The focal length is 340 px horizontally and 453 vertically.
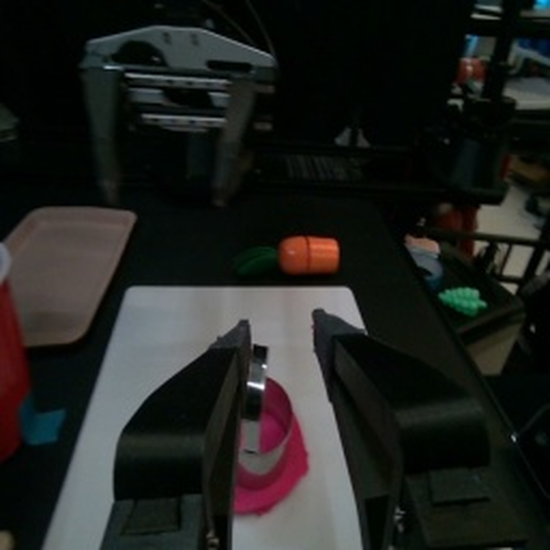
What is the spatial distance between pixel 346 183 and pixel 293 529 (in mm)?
449

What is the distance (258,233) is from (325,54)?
270 millimetres

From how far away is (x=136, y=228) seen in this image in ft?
1.575

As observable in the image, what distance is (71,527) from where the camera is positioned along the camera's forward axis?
0.741ft

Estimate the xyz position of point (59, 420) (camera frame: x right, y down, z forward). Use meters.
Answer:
(-0.178, 0.089, 0.274)

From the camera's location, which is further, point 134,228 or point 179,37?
point 134,228

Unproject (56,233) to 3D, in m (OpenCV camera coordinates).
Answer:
(-0.302, -0.044, 0.460)

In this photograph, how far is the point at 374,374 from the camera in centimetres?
8.8

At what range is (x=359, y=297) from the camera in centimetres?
41.4

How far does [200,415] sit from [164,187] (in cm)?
52.6

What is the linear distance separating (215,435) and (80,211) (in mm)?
498

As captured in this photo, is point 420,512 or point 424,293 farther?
point 424,293

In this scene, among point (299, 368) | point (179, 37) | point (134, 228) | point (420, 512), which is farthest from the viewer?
point (134, 228)

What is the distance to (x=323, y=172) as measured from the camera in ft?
1.988

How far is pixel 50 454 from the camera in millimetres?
256

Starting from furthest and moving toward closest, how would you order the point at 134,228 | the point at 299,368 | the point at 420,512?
the point at 134,228
the point at 299,368
the point at 420,512

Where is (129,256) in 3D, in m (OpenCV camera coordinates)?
(-0.189, -0.018, 0.436)

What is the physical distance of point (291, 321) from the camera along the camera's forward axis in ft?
1.238

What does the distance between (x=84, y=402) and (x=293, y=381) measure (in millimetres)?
186

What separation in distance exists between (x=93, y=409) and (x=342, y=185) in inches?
17.81

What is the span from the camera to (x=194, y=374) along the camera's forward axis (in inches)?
3.77

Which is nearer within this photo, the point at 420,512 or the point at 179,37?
the point at 420,512

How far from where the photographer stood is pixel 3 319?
0.705 ft
